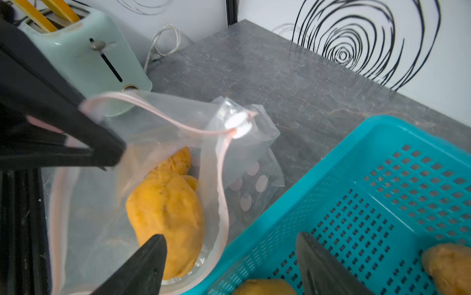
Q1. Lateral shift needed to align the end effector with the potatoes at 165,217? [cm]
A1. left 5.3

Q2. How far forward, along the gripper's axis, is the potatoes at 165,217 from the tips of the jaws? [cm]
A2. 3.2

